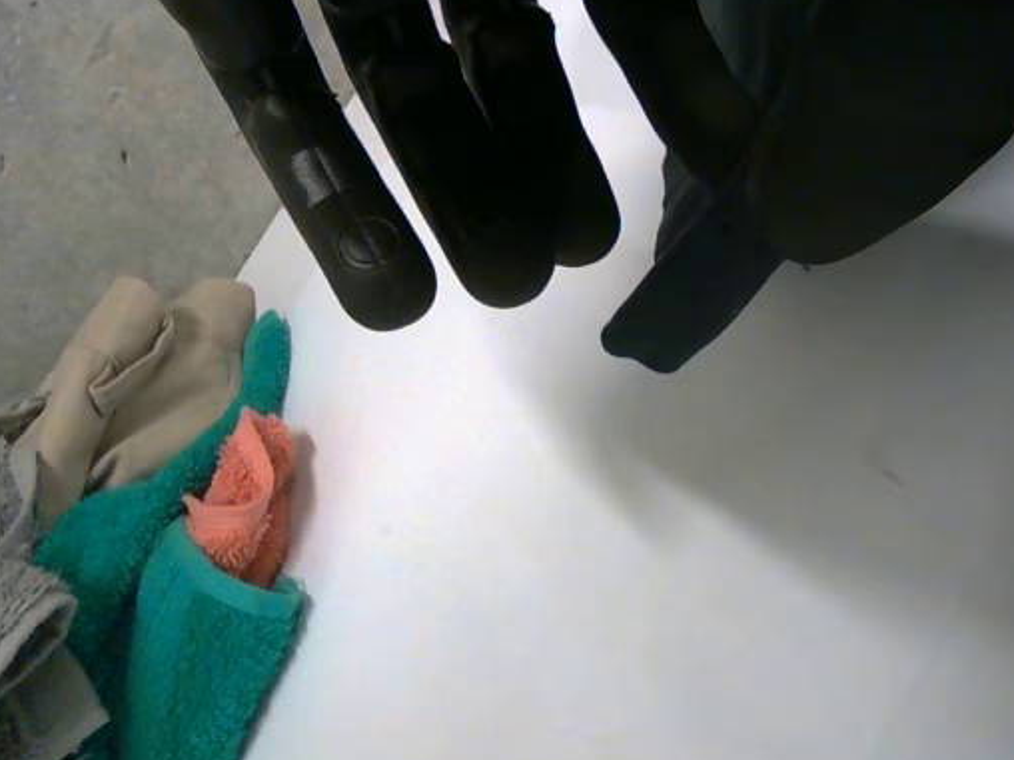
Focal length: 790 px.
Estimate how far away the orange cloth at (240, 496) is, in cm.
27.6
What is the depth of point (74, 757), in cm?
23.2
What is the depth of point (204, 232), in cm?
54.6
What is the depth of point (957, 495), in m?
0.13
